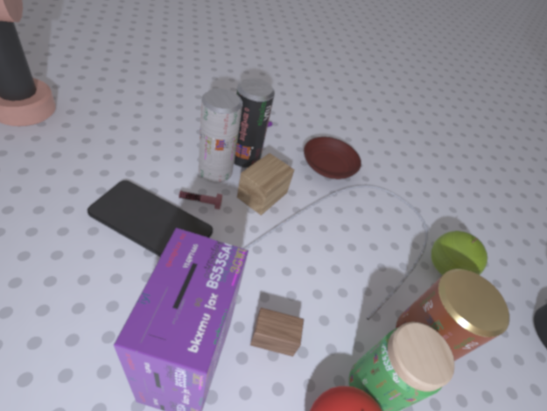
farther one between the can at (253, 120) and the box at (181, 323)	The can.
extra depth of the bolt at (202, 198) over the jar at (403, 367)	8.0 inches.
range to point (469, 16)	52.0 inches.
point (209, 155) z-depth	20.0 inches.
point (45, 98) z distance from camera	21.8 inches.
